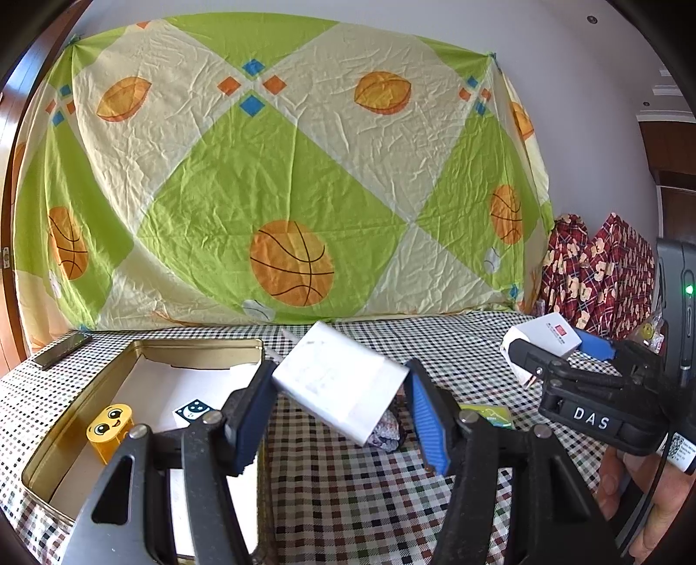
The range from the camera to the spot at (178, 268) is 42.7 cm.
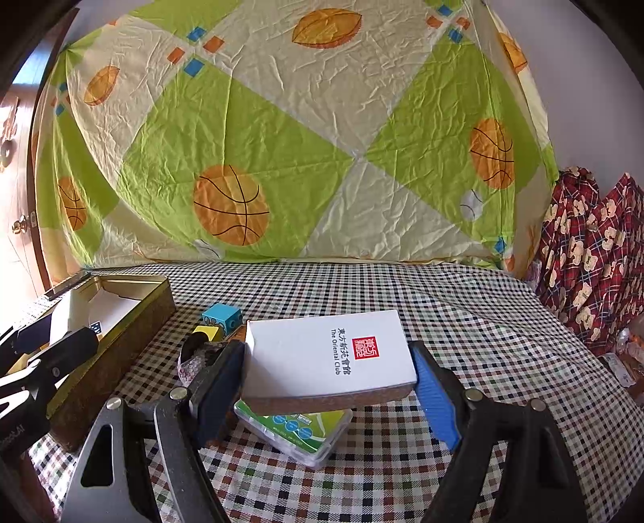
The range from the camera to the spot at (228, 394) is 8.6 cm.
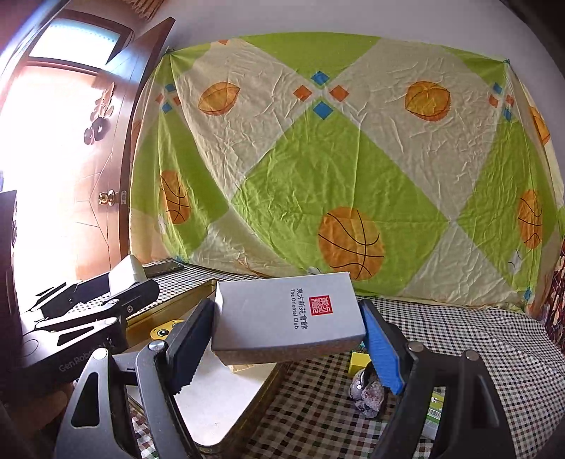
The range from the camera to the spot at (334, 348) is 9.8 cm.
